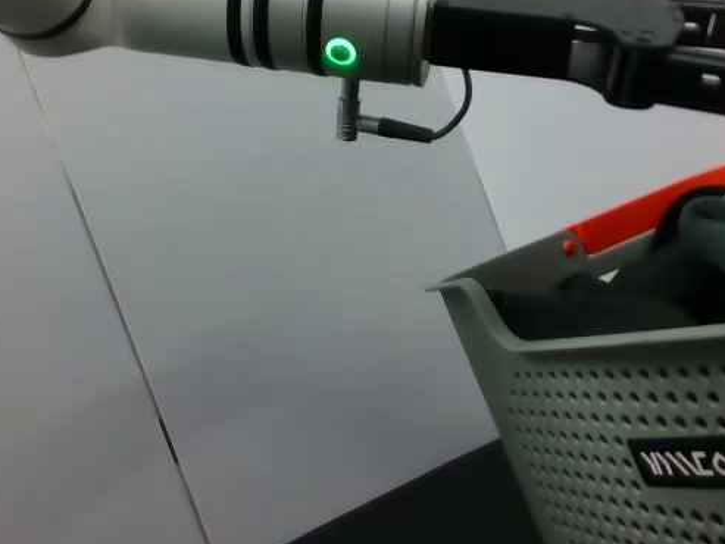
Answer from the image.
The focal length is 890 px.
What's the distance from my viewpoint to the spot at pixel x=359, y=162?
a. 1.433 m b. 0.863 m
b
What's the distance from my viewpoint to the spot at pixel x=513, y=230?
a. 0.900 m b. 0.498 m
a
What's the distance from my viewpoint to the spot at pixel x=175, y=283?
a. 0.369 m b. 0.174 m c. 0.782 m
c
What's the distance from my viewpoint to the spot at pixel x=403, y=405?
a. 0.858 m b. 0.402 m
a
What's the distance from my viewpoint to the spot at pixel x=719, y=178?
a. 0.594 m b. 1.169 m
a
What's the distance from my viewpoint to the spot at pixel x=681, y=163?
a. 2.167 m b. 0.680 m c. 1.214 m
b
